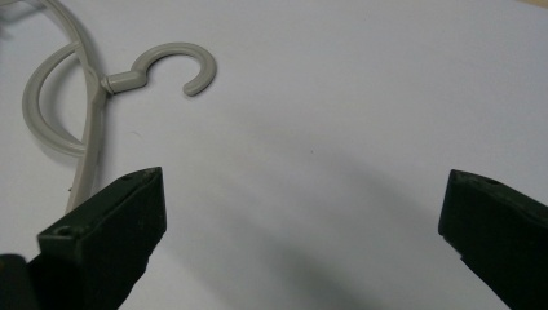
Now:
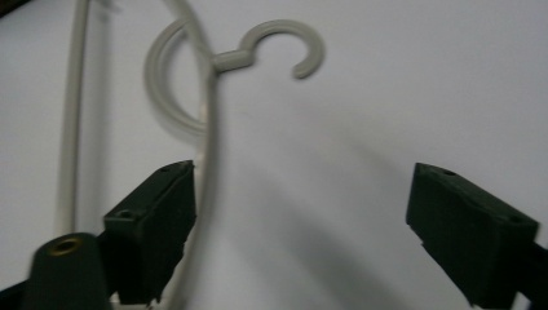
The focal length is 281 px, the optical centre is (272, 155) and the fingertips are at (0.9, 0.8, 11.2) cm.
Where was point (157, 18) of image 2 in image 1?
[47, 44]
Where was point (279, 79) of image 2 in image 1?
[172, 98]
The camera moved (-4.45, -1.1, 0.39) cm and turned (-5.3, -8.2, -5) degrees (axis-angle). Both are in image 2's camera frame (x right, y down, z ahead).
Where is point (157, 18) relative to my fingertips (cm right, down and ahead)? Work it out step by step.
In image 1: (47, 44)
Lens distortion: small
Without the rotation = (47, 44) rotated by (5.3, 8.2, 5) degrees = (109, 8)
Parallax in x = 109 - 157 = -48 px
Pixels from centre = 109 - 272 = -163 px
Depth = (focal length * move right - pixels from centre * move ahead) / parallax = (281 * (-4.45) - (-163) * 0.39) / (-48) = (-1250.45 - (-63.57)) / (-48) = -1186.88 / (-48) = 24.7 cm
Right of the camera ~ -10.3 cm
Down from the camera ~ -12.2 cm
From the fingertips = (right, down, depth) - fingertips = (-10.3, -12.2, 24.7) - (0.9, 0.8, 11.2) = (-11.2, -13.0, 13.5) cm
Would the fingertips close on that exact spot? no
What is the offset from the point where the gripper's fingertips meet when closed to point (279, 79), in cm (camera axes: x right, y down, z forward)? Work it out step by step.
In image 1: (172, 98)
Lens distortion: small
Without the rotation = (172, 98) rotated by (5.3, 8.2, 5) degrees = (220, 66)
Parallax in x = 220 - 279 = -59 px
Pixels from centre = 220 - 272 = -52 px
Depth = (focal length * move right - pixels from centre * move ahead) / parallax = (281 * (-4.45) - (-52) * 0.39) / (-59) = (-1250.45 - (-20.28)) / (-59) = -1230.17 / (-59) = 20.9 cm
Right of the camera = (x - centre x) * depth / focal length = (279 - 272) * 20.9 / 281 = 0.5 cm
Down from the camera = (y - centre y) * depth / focal length = (79 - 155) * 20.9 / 281 = -5.7 cm
From the fingertips = (right, down, depth) - fingertips = (0.5, -5.7, 20.9) - (0.9, 0.8, 11.2) = (-0.4, -6.5, 9.7) cm
Would the fingertips close on that exact spot? no
